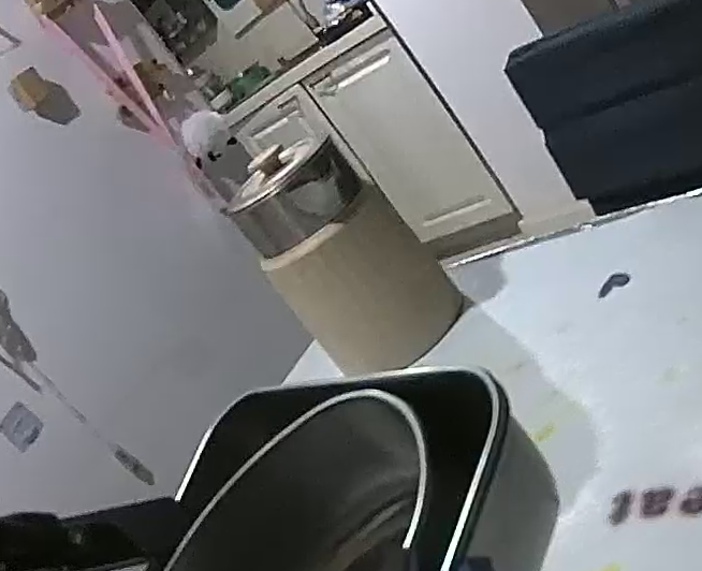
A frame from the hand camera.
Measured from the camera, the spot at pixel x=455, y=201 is 285 cm away.
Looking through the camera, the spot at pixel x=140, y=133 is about 142 cm away.
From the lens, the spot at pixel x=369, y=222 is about 72 cm away.
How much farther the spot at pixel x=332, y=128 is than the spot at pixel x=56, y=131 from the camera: 160 cm.
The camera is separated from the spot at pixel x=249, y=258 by 153 cm.
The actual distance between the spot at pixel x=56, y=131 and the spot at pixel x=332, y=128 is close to 169 cm.
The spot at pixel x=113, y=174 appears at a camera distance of 138 cm.
